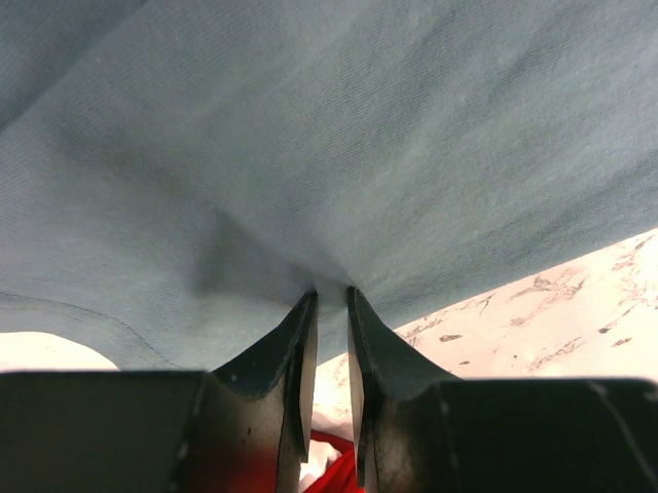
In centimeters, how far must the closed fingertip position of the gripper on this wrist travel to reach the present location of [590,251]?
10.0

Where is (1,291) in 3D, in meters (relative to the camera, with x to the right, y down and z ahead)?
(-0.108, 0.014, 0.129)

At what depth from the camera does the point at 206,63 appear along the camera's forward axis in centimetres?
8.3

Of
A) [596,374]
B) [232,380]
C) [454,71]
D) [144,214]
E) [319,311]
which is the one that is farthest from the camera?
[596,374]

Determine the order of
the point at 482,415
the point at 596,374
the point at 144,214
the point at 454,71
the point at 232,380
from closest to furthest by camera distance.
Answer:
1. the point at 482,415
2. the point at 232,380
3. the point at 454,71
4. the point at 144,214
5. the point at 596,374

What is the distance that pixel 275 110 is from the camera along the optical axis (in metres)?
0.09

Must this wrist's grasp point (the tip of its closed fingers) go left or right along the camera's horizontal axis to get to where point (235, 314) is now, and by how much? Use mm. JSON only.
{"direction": "left", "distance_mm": 36}

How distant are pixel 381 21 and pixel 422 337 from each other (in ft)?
0.46

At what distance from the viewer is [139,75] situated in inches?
3.28

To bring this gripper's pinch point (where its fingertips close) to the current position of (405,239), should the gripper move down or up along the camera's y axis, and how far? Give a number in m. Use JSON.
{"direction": "up", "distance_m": 0.021}

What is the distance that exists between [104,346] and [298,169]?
4.63 inches

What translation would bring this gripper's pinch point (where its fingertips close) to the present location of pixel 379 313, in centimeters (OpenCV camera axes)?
(2.0, 0.9, 1.8)

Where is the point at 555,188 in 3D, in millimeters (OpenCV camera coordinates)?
(68, -18, 123)

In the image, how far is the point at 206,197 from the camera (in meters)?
0.11

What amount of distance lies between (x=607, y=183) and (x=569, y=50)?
0.172ft

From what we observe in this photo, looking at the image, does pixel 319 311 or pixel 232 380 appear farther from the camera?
pixel 319 311

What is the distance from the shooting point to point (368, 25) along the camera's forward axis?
0.08m

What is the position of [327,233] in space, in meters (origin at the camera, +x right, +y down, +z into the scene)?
(-0.002, -0.005, 0.126)

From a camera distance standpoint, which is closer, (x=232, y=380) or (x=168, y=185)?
(x=232, y=380)

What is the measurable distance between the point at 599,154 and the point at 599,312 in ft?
0.35

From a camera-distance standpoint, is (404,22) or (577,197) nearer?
(404,22)

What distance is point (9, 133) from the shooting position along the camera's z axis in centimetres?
8.9

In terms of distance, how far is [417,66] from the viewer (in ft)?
0.29

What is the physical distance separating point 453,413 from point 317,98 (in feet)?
0.26

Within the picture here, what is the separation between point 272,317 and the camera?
160mm

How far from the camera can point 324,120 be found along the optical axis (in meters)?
0.10
